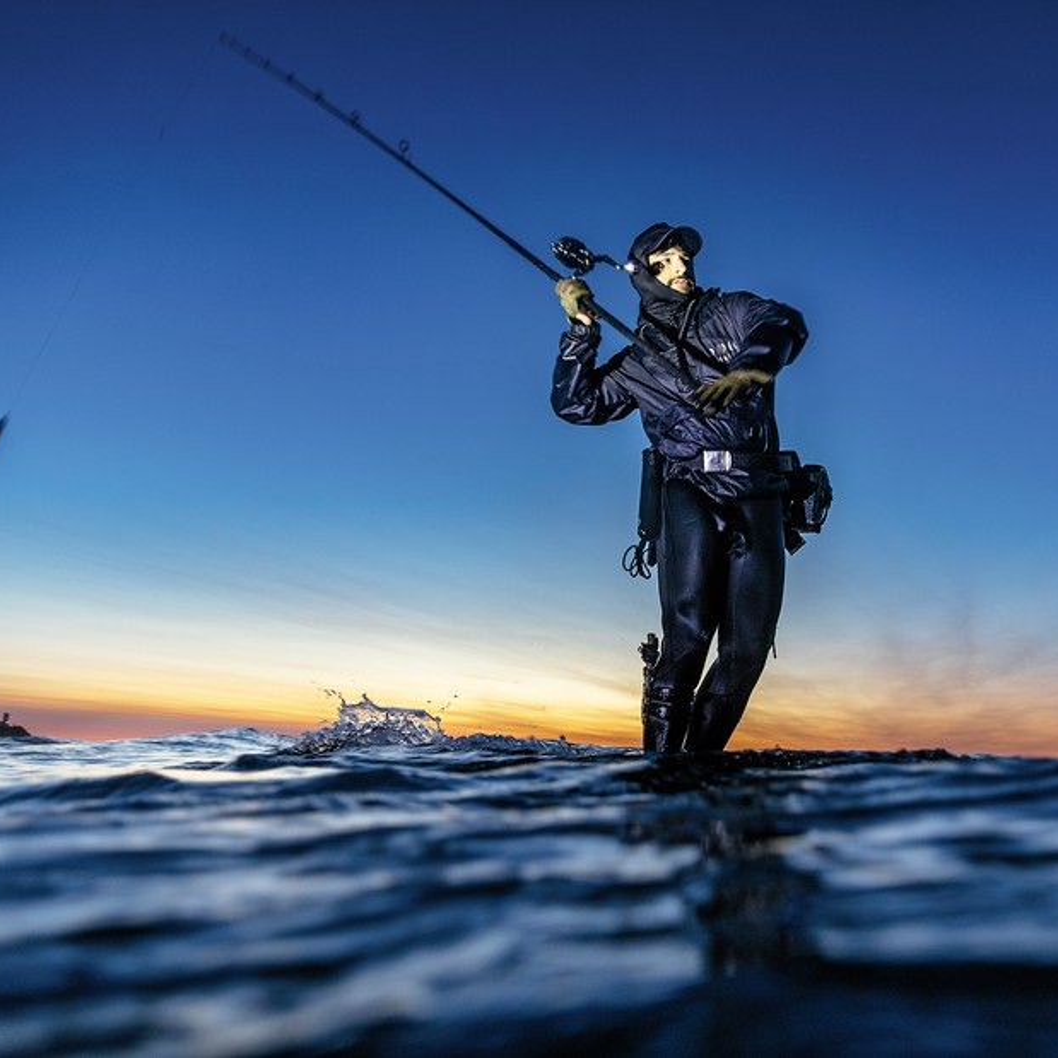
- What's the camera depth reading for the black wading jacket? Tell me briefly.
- It's about 3.12 m away.
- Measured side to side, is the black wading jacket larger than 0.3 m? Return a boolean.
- True
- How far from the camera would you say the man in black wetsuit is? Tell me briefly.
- The camera is 2.97 m from the man in black wetsuit.
